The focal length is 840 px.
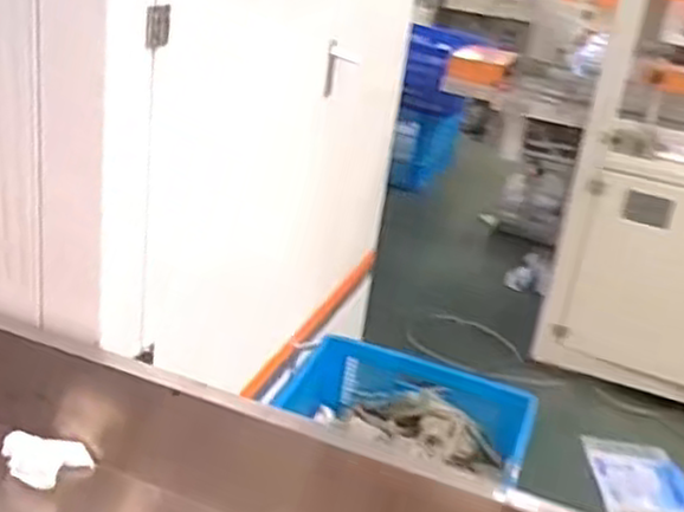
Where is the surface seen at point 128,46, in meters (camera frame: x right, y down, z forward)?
(-0.258, -0.253, 1.019)

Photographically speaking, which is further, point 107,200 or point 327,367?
point 327,367

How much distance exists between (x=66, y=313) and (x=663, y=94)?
223.2 centimetres

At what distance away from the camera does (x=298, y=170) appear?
169.4 centimetres

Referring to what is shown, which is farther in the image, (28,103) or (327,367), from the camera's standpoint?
(327,367)

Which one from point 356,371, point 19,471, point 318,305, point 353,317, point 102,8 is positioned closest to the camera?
point 102,8

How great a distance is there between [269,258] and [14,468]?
0.716 meters

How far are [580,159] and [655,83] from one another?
0.342 m

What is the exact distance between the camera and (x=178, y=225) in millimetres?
1308

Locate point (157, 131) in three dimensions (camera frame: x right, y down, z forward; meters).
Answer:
(-0.253, -0.171, 1.161)

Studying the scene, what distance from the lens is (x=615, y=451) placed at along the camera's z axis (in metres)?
2.563

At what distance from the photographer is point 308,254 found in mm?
1865

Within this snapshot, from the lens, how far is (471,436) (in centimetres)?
204.4

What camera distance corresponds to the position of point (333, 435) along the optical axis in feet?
6.231

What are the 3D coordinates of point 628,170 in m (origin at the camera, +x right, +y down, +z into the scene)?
(0.919, -0.273, 2.691)

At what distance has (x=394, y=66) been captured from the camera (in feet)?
6.752

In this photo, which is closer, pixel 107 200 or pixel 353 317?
pixel 107 200

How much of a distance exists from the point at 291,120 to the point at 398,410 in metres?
0.821

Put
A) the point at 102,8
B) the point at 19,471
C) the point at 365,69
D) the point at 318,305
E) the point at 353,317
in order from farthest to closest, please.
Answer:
the point at 353,317 → the point at 318,305 → the point at 365,69 → the point at 19,471 → the point at 102,8

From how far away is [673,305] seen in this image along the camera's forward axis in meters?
2.761

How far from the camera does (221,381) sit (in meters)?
1.618

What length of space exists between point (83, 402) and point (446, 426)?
1.030 m

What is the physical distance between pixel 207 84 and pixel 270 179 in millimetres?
371
